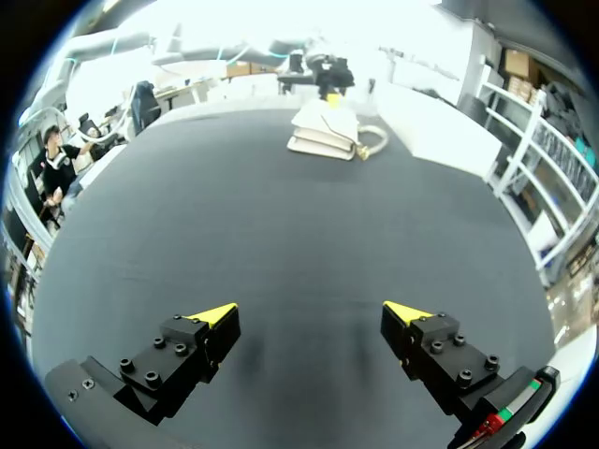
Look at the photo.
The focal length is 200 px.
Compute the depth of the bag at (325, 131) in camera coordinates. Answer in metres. 0.347 m
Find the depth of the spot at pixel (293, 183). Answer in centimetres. 31.9 cm
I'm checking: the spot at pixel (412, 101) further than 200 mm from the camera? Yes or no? yes
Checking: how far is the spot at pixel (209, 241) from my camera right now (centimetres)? 23.6 cm
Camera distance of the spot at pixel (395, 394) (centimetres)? 13.6 cm
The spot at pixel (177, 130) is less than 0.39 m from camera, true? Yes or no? no
